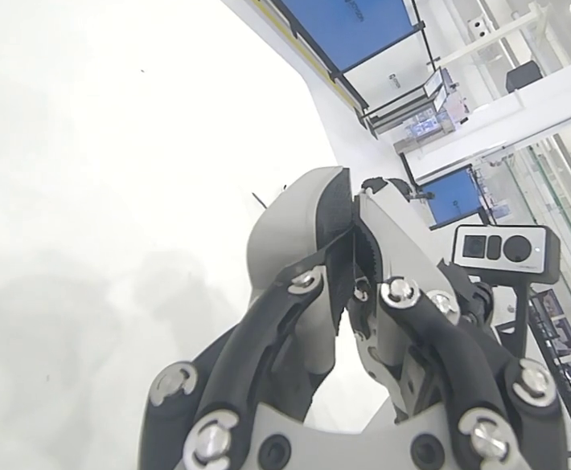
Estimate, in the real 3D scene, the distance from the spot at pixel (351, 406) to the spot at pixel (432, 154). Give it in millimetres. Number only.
3697
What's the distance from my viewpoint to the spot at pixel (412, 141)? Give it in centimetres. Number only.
414.2
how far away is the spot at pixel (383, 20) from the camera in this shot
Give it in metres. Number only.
2.971
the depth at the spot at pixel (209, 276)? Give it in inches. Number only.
12.0
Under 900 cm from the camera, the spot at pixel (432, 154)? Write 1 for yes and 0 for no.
1
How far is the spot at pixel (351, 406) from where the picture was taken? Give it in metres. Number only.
0.413
